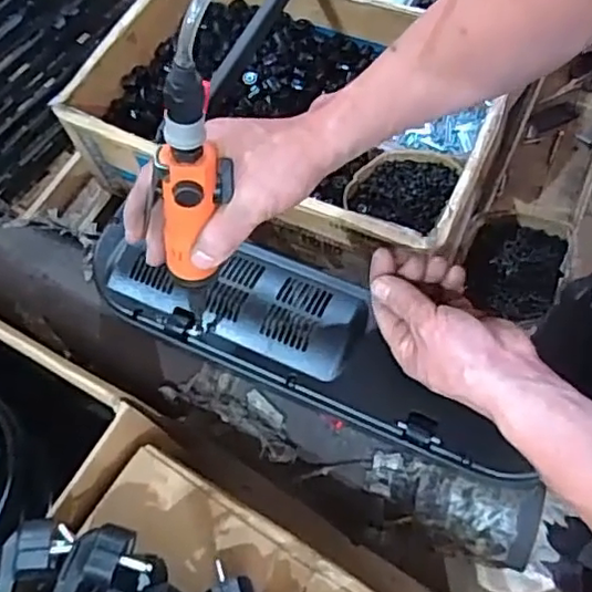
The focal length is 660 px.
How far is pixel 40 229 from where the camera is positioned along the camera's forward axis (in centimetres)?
76.2

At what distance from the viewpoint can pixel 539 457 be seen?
46.4 cm

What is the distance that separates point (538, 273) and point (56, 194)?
722mm

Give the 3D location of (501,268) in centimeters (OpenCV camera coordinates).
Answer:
(26.8, -4.0, 84.3)

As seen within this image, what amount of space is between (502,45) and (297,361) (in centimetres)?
31.7

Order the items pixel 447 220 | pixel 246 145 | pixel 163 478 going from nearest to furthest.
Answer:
pixel 246 145 < pixel 163 478 < pixel 447 220

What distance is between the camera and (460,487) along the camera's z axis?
0.592 metres

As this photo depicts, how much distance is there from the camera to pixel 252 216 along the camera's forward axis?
0.456 m

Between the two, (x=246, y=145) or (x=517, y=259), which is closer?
(x=246, y=145)

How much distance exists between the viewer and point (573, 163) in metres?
0.974

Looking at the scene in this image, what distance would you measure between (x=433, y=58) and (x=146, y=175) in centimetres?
22.1

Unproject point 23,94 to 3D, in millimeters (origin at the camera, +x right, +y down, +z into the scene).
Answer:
(-735, -556, 1770)

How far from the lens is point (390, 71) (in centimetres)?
45.7

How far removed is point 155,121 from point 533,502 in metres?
0.669

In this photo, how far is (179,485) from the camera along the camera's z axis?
0.554 metres

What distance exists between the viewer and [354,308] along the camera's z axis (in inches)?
24.15

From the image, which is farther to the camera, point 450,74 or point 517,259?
point 517,259

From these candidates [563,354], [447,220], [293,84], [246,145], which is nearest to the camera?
[246,145]

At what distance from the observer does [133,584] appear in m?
0.478

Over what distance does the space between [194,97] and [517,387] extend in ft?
0.980

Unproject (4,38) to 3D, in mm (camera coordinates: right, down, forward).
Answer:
(-679, -611, 1511)

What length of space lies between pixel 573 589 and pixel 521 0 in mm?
1068
